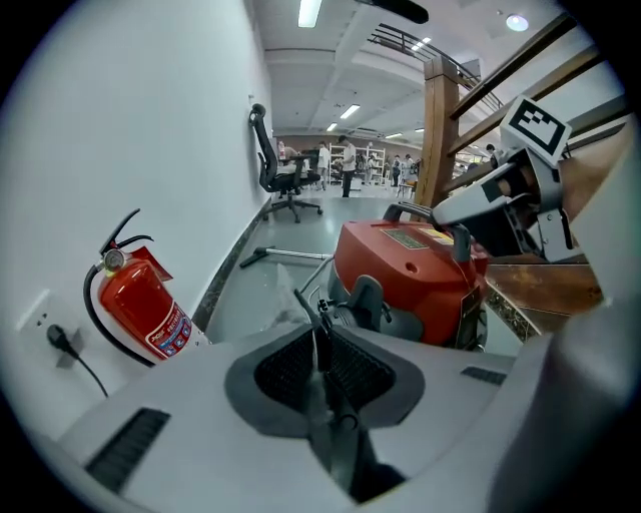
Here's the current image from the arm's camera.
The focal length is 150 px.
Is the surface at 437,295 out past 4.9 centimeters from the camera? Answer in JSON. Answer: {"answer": true}
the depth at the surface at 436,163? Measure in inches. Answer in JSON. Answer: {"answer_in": 25.5}
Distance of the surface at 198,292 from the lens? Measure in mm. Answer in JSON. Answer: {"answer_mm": 486}
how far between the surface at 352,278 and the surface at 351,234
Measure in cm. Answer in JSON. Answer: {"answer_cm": 5.3}
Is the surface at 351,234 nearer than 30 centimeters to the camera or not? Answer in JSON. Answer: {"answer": true}
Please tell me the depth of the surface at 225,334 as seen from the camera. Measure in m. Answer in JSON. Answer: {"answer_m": 0.472}
